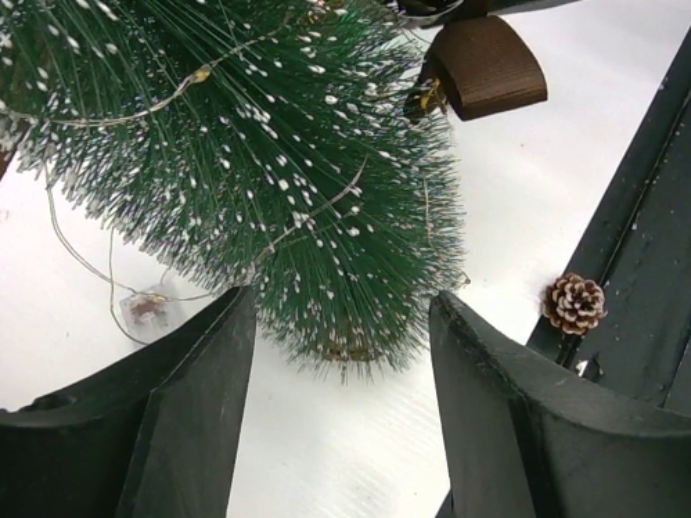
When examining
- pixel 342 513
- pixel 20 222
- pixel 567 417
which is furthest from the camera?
pixel 20 222

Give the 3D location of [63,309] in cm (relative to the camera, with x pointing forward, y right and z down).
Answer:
(38.8, -20.5, 3.7)

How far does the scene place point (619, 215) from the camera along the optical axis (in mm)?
414

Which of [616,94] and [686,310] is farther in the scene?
[616,94]

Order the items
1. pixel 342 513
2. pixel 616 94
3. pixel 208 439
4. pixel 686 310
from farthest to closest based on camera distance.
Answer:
pixel 616 94, pixel 686 310, pixel 342 513, pixel 208 439

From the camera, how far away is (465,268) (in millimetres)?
398

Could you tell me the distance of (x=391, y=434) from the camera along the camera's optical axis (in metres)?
0.352

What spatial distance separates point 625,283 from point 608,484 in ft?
1.244

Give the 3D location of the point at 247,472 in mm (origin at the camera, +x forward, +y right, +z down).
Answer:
(343, -62, 134)

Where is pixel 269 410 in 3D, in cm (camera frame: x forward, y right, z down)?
(35.9, -5.0, 9.9)

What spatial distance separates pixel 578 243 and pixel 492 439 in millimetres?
354

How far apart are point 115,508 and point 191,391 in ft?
0.090

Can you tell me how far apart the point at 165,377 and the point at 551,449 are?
5.7 centimetres

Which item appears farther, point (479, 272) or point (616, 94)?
point (616, 94)

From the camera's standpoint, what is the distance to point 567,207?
41.7 centimetres

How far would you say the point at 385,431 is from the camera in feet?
1.157

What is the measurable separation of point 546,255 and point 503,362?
1.085ft

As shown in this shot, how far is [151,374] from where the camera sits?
8.7 cm

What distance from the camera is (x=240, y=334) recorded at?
129 millimetres

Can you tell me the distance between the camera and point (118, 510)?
0.211ft

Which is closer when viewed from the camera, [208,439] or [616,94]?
[208,439]

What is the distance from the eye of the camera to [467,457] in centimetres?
10.4

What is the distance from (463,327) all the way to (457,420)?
0.019 meters
